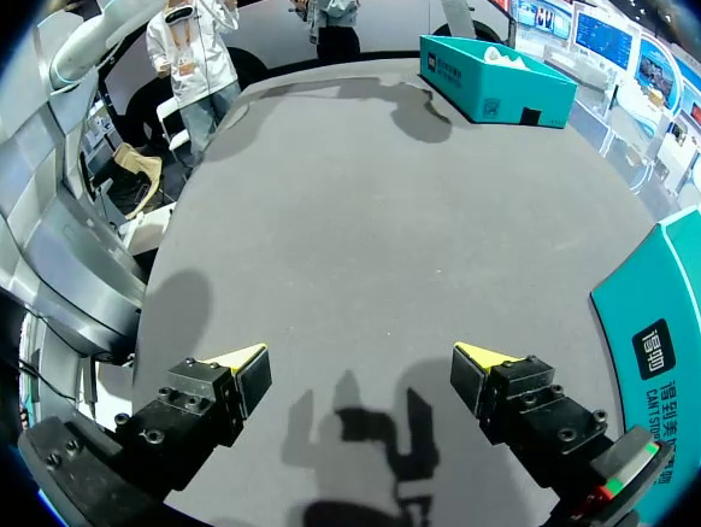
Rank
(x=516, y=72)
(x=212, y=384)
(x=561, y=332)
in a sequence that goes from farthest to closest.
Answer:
(x=516, y=72)
(x=561, y=332)
(x=212, y=384)

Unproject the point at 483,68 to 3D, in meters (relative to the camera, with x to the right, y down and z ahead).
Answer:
(0.244, -0.363, 0.322)

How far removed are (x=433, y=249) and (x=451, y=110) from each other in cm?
39.5

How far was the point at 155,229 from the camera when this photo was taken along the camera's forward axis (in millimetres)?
721

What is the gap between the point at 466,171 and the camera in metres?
0.347

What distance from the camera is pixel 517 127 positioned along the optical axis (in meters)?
0.415

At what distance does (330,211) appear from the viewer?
335 mm

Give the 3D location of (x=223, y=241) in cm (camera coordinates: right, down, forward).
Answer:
(-18.2, -3.0, 33.4)

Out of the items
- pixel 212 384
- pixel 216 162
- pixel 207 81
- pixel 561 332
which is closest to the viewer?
pixel 212 384

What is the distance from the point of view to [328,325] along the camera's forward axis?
0.826 ft

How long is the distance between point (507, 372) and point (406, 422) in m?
0.160

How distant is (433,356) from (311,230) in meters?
0.207

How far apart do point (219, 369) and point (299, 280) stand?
0.210 metres

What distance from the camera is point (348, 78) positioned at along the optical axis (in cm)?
64.5

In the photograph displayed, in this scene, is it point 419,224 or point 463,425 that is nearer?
point 463,425

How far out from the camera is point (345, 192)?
0.351m

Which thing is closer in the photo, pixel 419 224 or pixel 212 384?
pixel 212 384

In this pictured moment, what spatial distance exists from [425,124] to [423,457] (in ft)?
1.718

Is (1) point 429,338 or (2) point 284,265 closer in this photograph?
(1) point 429,338

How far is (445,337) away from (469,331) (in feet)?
0.085

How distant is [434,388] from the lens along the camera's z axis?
203 mm

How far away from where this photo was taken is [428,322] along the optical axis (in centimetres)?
23.8

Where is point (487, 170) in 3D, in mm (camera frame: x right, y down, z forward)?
(216, -147, 345)
